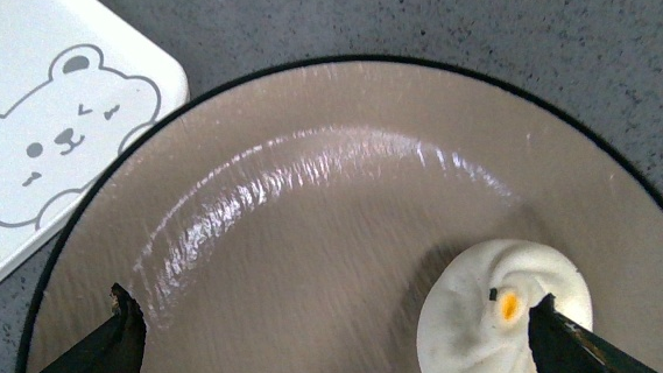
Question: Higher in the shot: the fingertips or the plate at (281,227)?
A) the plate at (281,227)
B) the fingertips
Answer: A)

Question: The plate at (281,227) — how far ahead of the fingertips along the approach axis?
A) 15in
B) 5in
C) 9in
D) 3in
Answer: D)

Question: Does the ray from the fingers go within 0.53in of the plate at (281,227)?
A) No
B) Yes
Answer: A)

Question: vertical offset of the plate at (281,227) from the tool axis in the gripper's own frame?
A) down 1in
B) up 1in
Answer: A)

